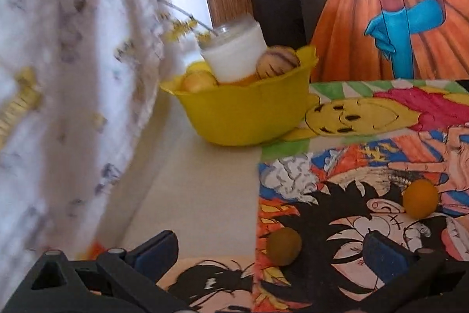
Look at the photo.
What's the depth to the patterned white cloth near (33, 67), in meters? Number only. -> 0.129
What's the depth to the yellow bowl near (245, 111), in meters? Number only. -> 0.330
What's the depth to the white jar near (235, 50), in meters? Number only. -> 0.321
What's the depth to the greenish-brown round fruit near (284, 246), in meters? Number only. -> 0.210
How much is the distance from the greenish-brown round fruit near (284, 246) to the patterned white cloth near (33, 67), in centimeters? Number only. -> 21.6
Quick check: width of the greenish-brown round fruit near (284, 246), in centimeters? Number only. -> 2.8
